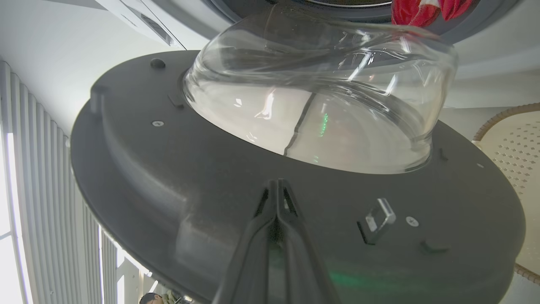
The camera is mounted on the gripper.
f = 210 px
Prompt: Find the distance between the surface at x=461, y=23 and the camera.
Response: 22.5 centimetres

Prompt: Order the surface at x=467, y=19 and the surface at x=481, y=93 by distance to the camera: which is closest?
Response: the surface at x=467, y=19

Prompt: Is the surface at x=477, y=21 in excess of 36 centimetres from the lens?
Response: no

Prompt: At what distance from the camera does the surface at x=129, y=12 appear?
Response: 27.8 centimetres

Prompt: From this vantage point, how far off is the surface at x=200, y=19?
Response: 30.0 centimetres

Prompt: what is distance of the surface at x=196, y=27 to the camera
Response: 32.3 centimetres

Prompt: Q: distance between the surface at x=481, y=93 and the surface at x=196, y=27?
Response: 48.7 centimetres

